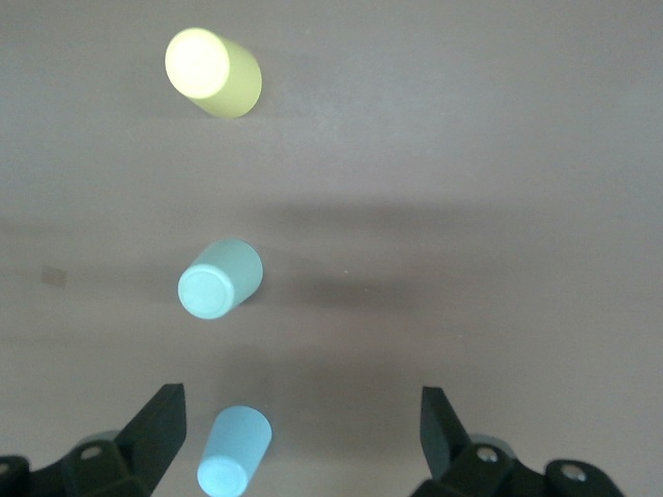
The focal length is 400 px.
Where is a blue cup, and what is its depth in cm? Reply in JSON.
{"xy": [224, 276], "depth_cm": 37.8}
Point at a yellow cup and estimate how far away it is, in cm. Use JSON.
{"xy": [210, 69], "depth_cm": 33.7}
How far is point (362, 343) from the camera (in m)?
0.48
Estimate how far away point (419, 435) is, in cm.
50.4
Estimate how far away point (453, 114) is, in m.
0.42
